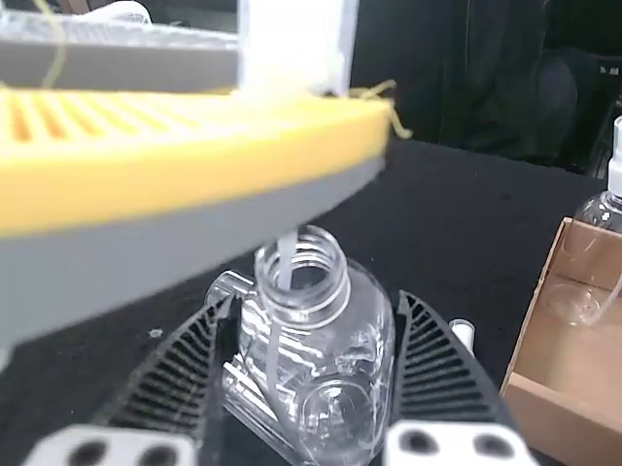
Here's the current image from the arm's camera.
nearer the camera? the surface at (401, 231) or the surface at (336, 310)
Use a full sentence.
Of the surface at (336, 310) and the surface at (401, 231), the one nearer the lens is the surface at (336, 310).
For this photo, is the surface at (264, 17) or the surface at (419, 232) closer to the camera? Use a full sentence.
Of the surface at (264, 17) and the surface at (419, 232), the one in front from the camera's view is the surface at (264, 17).
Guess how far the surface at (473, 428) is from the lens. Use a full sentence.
The estimated depth of the surface at (473, 428) from the camera is 0.078 metres.
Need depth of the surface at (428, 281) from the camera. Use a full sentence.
Seen from the camera, the surface at (428, 281) lies at a depth of 0.335 metres.
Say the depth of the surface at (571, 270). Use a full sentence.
Measured from the camera, the surface at (571, 270) is 0.315 metres away.
